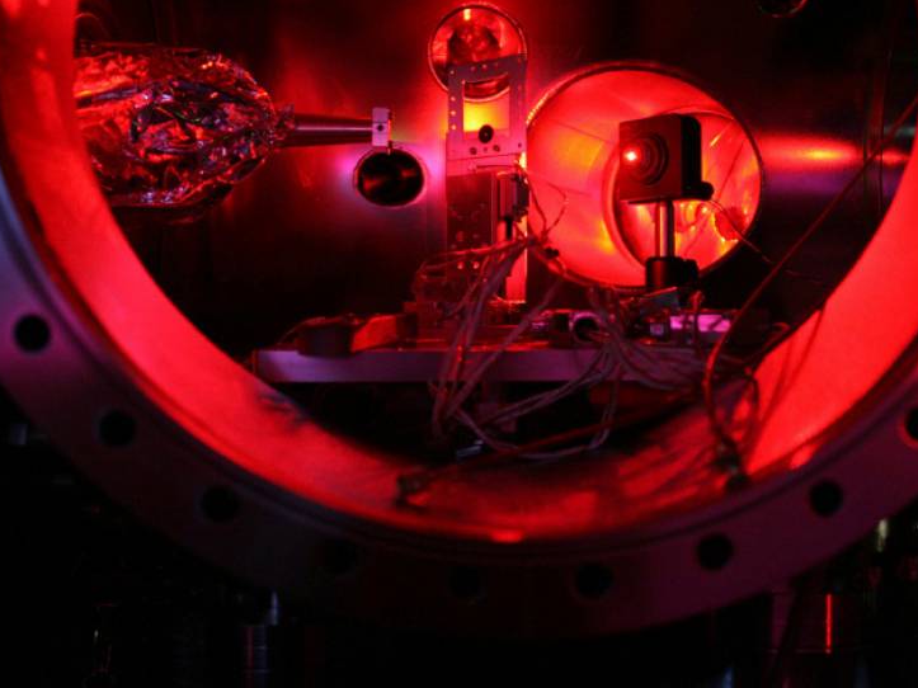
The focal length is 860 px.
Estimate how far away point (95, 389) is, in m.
0.292
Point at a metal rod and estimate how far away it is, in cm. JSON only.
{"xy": [328, 131], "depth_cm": 52.6}
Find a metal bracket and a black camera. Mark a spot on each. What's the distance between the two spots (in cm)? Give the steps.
Metal bracket: pixel (484, 138), depth ≈ 52.0 cm
Black camera: pixel (660, 160), depth ≈ 50.5 cm
Offset in the image plane ≈ 10.4 cm
Depth offset = 52.0 − 50.5 = 1.5 cm
Distance = √(offset in the image plane² + depth offset²) = √(10.4² + 1.5²) = 10.5 cm
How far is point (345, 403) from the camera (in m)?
0.509
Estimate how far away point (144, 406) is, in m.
0.295
